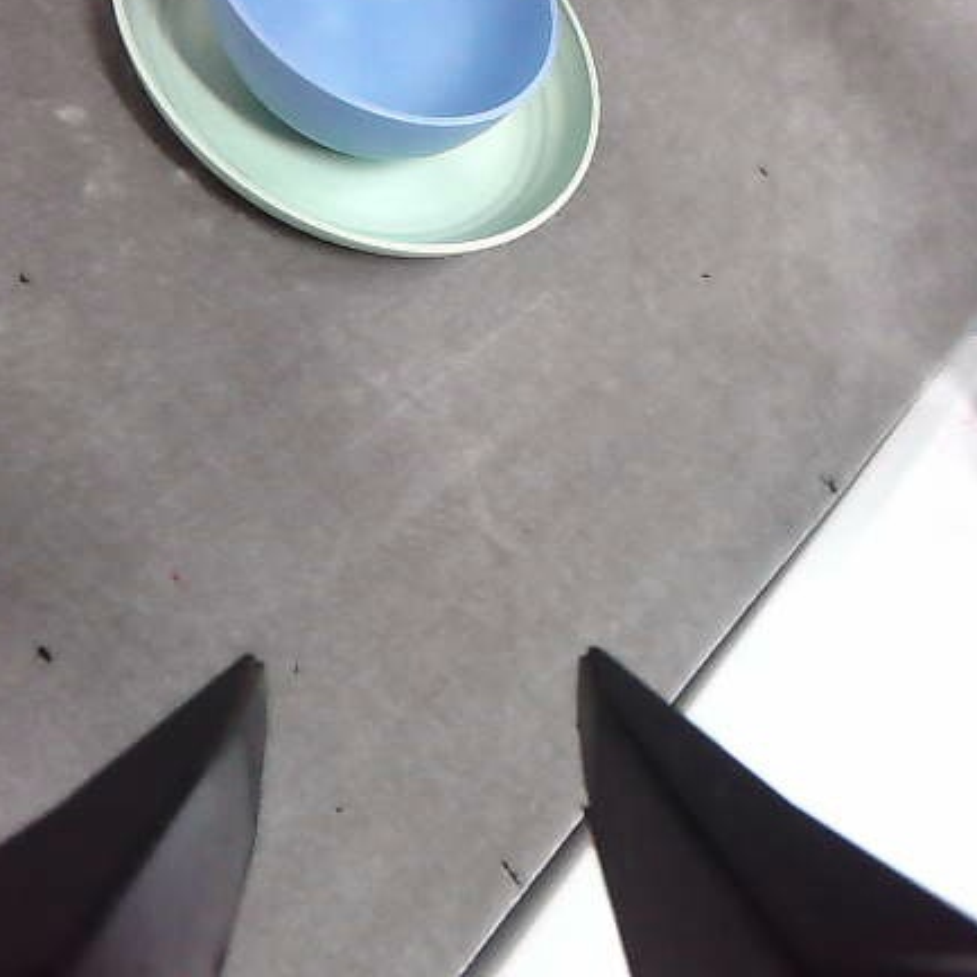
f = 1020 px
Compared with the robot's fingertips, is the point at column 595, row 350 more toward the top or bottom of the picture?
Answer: top
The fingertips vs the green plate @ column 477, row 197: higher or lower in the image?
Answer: lower
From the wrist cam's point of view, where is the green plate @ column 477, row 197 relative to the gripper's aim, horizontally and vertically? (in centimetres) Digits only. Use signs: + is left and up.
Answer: (-2.0, 1.6)
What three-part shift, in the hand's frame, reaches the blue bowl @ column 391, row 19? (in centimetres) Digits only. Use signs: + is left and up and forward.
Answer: (1.5, 8.4, 36.1)
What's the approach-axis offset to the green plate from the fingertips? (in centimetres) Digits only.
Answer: 32.3
